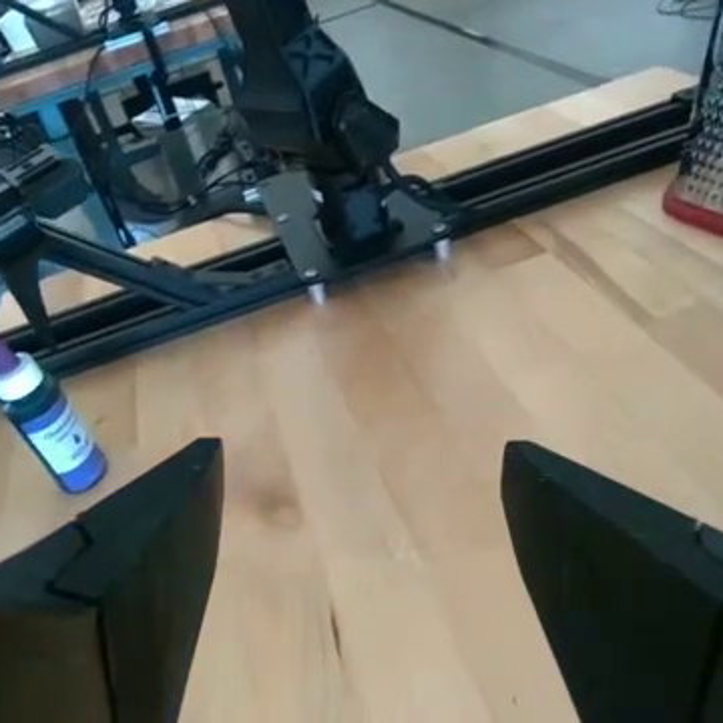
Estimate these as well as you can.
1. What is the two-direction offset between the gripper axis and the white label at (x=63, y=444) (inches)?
6.4 in left; 5.3 in down.
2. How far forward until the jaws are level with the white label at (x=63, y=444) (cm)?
26.1 cm.
